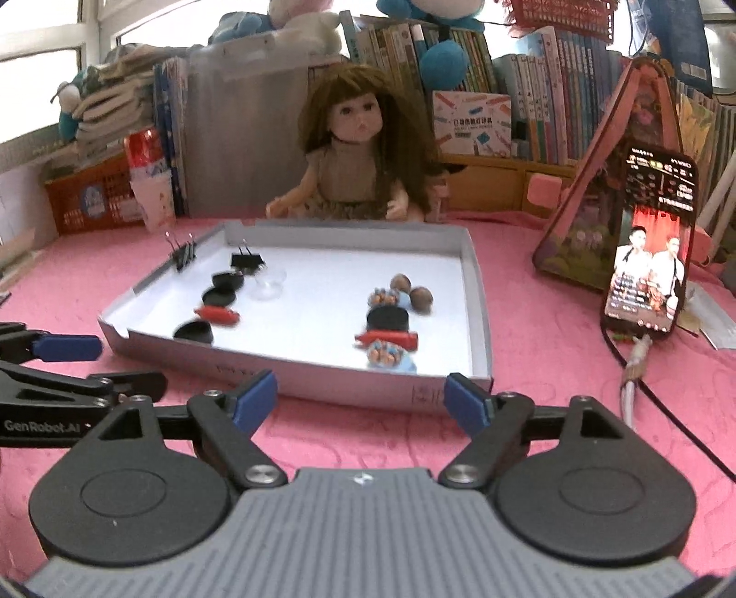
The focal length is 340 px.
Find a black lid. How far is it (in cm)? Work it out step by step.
Pixel: (388, 319)
Edge pixels: (366, 317), (408, 318)
Span in the image = √((408 − 366)² + (318 − 317)²) = 42 px
Real span ≈ 3.3 cm
Distance from the camera = focal length × real span / span in the image = 340 × 3.3 / 42 = 26.7 cm
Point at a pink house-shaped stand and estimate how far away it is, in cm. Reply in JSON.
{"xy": [612, 184], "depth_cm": 25.4}
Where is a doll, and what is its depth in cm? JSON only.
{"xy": [354, 152], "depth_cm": 40.8}
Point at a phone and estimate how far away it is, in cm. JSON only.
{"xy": [651, 244], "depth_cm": 21.8}
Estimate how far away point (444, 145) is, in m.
0.462
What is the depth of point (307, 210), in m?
0.458
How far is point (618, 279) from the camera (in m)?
0.243
